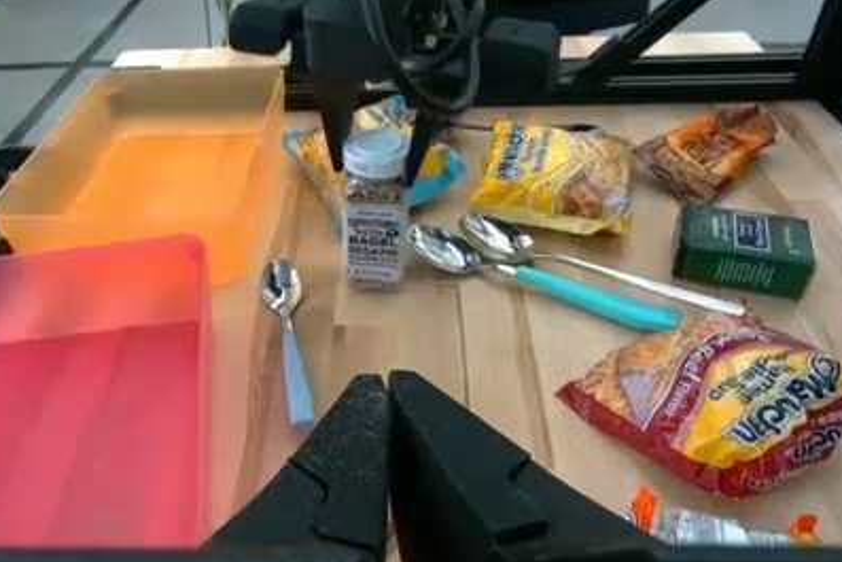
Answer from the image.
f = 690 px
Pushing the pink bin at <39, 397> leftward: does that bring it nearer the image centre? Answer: no
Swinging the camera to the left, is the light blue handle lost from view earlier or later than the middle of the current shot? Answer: later
